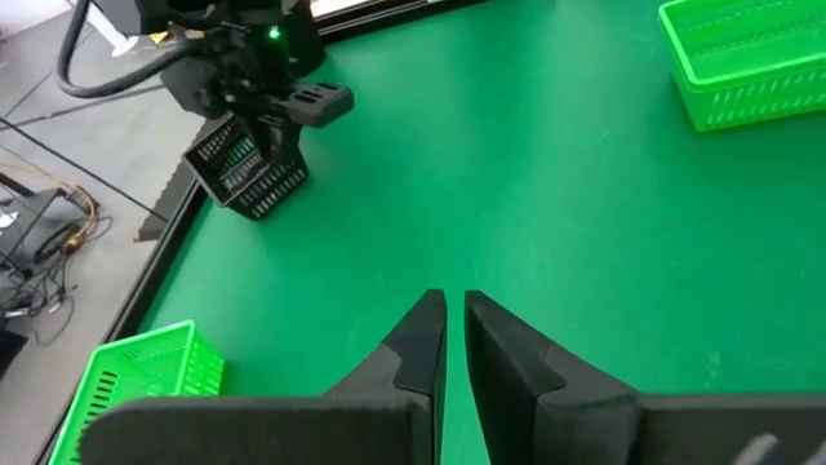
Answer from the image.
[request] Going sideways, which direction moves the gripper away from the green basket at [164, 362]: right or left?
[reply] right
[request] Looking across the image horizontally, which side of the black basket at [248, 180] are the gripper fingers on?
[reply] right
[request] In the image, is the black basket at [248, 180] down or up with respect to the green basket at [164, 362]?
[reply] up
